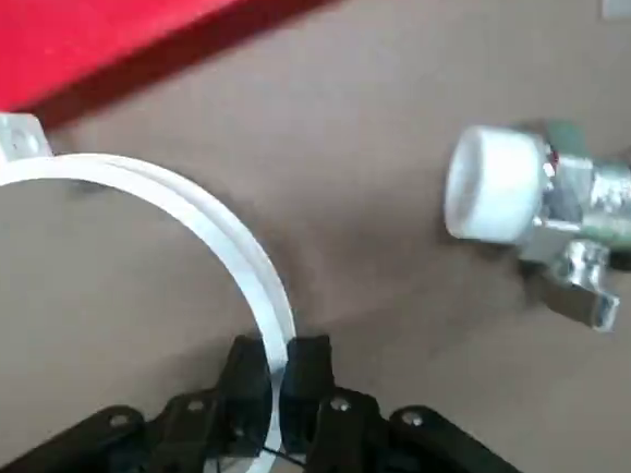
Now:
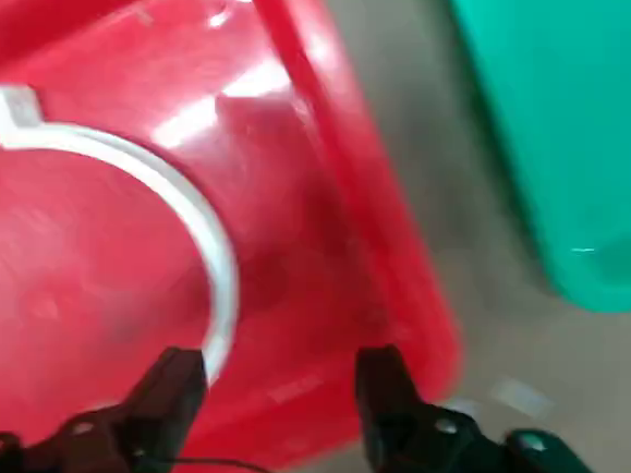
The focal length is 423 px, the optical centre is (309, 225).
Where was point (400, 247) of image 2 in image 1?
out of view
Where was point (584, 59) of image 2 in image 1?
out of view
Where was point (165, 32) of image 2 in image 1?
out of view
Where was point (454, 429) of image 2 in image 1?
on the gripper
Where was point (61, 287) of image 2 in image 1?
out of view
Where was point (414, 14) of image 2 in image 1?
out of view
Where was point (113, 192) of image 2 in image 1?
out of view
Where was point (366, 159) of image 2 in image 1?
out of view
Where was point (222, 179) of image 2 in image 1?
out of view
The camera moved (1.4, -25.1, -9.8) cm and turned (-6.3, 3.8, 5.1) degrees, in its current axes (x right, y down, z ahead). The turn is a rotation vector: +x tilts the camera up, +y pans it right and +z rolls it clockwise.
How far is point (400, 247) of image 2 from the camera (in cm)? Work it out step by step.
Match in image 1: out of view, so can't triangulate
Depth ≈ 19.9 cm
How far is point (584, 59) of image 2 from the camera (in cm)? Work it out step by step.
Match in image 1: out of view, so can't triangulate
Depth ≈ 20.7 cm
